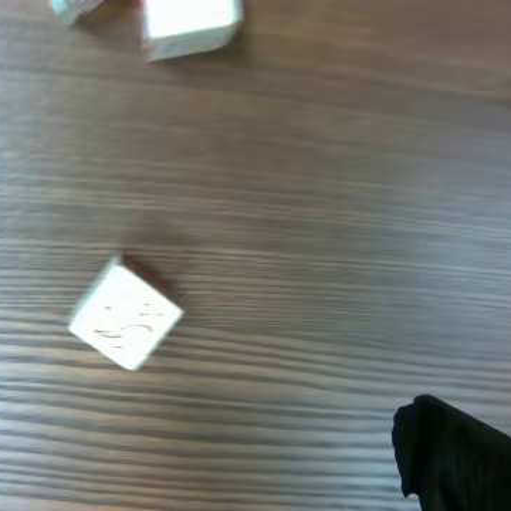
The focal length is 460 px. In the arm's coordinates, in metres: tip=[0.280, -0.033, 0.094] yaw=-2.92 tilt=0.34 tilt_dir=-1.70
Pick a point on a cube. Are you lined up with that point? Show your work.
Cube: at (127, 314)
Where the gripper would land: (162, 318)
Offset right in the image ≈ -0.014 m
Offset up in the image ≈ 0.002 m
Image right, in the arm's axes = (cos(yaw), sin(yaw)) = (cos(-2.92), sin(-2.92)) = (-0.976, -0.220)
Image up, in the arm's axes = (-sin(yaw), cos(yaw)) = (0.220, -0.976)
Move = offset right × image right + offset up × image up = -0.014 × (-0.976, -0.220) + 0.002 × (0.220, -0.976) = (0.014, 0.001) m
Target = tip + move = (0.280, -0.033) + (0.014, 0.001) = (0.294, -0.032) m
Length of the move = √(0.014² + 0.001²) = 0.014 m
Lined up (within 0.02 m)? 0.014 < 0.02, so yes
